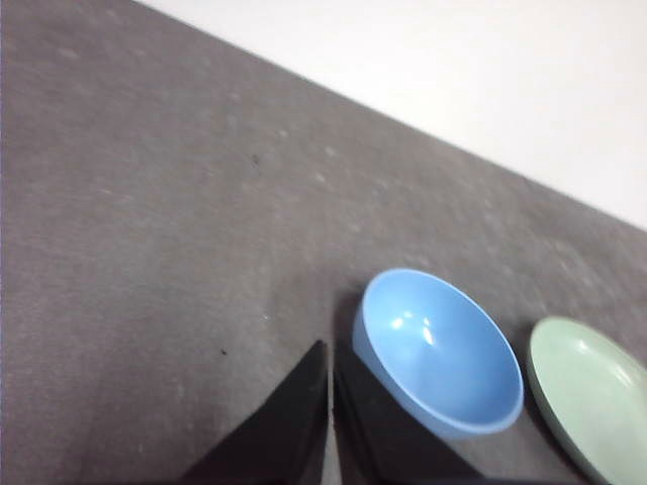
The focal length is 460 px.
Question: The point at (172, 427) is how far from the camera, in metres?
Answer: 0.258 m.

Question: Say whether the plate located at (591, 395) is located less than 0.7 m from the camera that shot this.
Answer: Yes.

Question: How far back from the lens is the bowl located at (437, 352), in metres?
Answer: 0.384 m.

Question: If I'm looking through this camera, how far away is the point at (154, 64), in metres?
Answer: 0.526 m.

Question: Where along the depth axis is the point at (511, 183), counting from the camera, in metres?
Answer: 0.797 m.

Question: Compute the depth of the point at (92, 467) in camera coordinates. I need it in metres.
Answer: 0.228 m.

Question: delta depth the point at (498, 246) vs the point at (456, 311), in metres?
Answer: 0.219 m.

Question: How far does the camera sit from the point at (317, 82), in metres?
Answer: 0.705 m.

